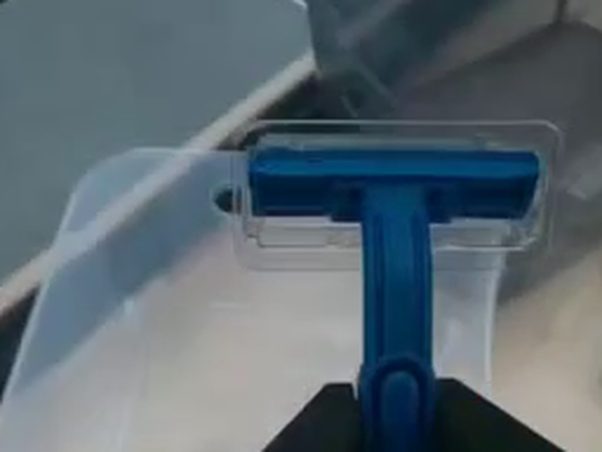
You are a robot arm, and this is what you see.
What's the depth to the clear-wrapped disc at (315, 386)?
Clear-wrapped disc not visible
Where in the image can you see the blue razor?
(393, 246)
